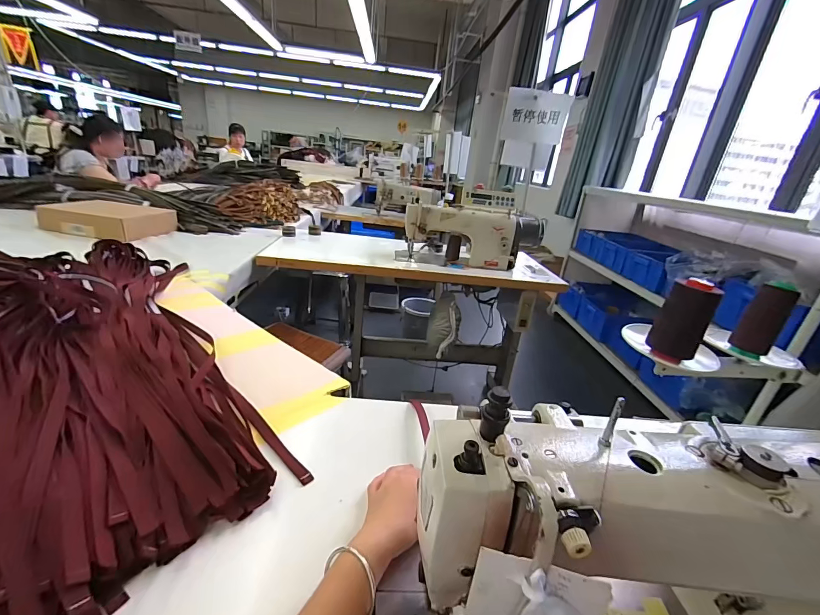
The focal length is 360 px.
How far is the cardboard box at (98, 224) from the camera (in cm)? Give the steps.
Opposite edges: (34, 209), (177, 227)
Physical size ≈ 56.8 cm
Size in the image = √((177 − 34)² + (227 − 209)²) = 144 px
Distance from the camera = focal length × physical size ÷ size in the image = 360 × 56.8 ÷ 144 = 142.0 cm
